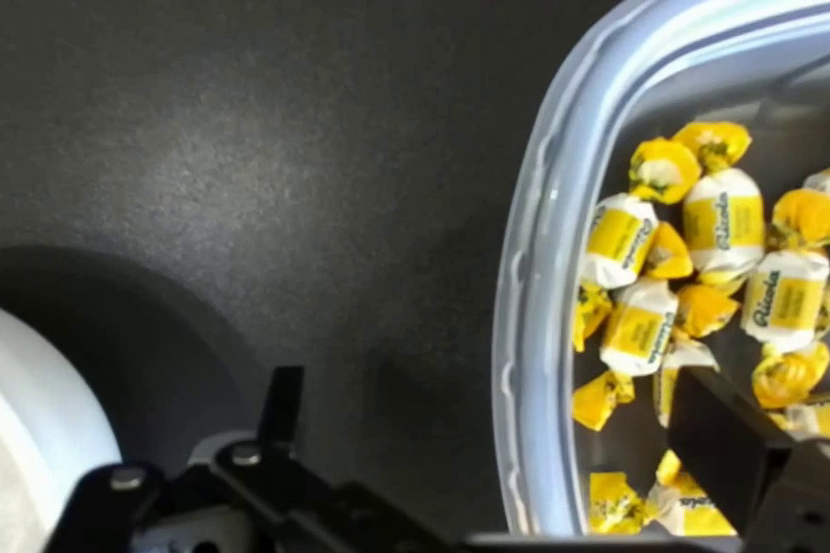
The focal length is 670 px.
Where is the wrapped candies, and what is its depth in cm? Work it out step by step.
Pixel: (725, 220)
Edges: (713, 123), (730, 281)
Size in pixels = sqrt((730 - 713)**2 + (281 - 123)**2) = 159 px
Physical size ~ 4.4 cm
Distance = focal length * physical size / size in pixels = 670 * 4.4 / 159 = 18.5 cm
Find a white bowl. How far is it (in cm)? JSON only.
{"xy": [41, 382], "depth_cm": 15.2}
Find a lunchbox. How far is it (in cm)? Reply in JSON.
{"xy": [532, 302], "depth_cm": 16.5}
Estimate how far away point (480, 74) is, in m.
0.191
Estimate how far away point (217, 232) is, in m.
0.205
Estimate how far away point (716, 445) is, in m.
0.140
